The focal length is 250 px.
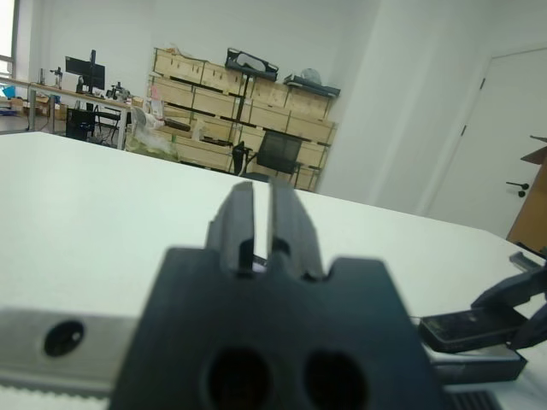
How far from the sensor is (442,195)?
113.69 inches

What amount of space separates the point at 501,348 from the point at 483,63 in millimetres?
3843

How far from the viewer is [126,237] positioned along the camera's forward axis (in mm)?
274

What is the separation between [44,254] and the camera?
216 millimetres

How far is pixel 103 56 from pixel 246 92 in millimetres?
2156

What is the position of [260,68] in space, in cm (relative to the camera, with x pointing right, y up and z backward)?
(-0.9, 167.5, -305.7)

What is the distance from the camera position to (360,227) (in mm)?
526

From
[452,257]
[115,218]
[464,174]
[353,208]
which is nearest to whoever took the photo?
[115,218]

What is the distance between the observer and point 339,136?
3018 millimetres

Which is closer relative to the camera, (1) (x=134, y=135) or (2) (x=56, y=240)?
(2) (x=56, y=240)

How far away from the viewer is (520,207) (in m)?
2.08

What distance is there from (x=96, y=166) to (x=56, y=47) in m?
4.45

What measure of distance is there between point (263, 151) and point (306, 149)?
1.956 ft

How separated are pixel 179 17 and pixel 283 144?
2.16 m

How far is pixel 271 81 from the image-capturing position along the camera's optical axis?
313.6cm

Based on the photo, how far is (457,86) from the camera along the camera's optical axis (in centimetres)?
282.9

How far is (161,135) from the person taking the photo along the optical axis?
2862mm

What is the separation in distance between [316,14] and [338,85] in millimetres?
982

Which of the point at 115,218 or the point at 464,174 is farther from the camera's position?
the point at 464,174

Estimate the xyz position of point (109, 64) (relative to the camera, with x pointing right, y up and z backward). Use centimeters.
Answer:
(-212.1, 199.7, -350.8)

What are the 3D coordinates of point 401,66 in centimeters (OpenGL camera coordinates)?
(156.4, 156.8, -279.2)

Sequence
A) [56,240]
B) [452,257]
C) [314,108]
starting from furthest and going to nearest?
1. [314,108]
2. [452,257]
3. [56,240]
